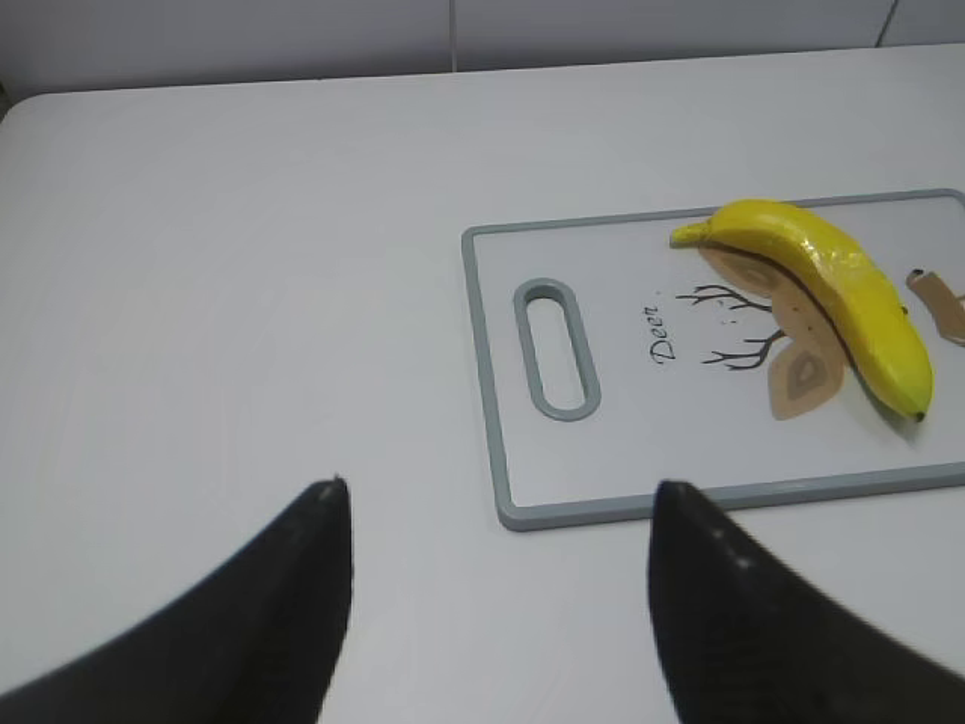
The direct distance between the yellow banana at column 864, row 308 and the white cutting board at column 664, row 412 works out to 12.9 cm.
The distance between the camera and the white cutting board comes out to 41.1 cm.
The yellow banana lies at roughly 42.2 cm from the camera.
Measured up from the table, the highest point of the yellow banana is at 3.6 cm.
